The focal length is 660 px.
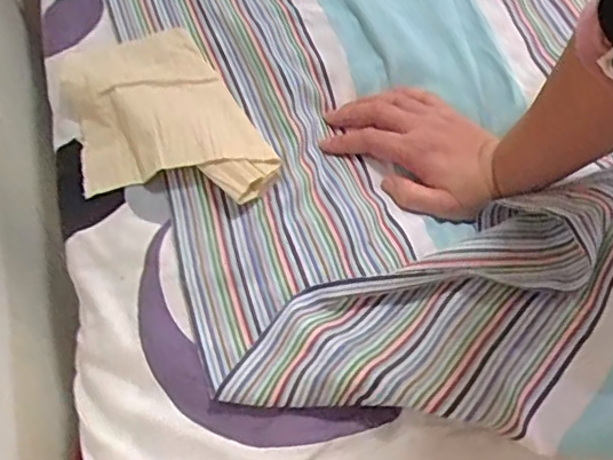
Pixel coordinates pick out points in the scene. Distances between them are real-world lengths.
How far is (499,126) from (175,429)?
33.0 cm

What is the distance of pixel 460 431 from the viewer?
361 millimetres

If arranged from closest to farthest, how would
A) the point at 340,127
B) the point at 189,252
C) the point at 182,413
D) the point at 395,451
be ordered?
the point at 395,451, the point at 182,413, the point at 189,252, the point at 340,127

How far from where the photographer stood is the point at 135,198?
0.471 meters

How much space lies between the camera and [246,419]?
0.381 m

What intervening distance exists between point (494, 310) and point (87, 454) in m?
0.264

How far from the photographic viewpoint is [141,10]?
0.630 meters

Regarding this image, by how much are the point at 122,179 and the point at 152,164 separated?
0.085ft

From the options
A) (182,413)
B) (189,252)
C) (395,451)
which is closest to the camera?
(395,451)

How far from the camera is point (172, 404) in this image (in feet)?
1.300

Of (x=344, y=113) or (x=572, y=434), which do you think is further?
(x=344, y=113)

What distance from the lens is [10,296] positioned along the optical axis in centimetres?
50.3

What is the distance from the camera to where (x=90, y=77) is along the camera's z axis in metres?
0.510

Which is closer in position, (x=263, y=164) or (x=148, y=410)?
(x=148, y=410)

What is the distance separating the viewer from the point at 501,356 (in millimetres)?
390

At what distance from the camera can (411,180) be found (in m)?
0.479

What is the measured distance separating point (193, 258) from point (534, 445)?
0.237 meters

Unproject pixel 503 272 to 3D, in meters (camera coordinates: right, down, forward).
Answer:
(0.126, 0.027, 0.424)

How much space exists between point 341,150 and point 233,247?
114mm

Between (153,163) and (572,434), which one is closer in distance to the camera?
(572,434)

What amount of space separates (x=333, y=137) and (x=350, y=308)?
0.476ft

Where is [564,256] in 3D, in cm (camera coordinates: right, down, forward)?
(16.6, 1.7, 42.7)

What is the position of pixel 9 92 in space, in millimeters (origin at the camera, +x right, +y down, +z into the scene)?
(-267, -124, 599)
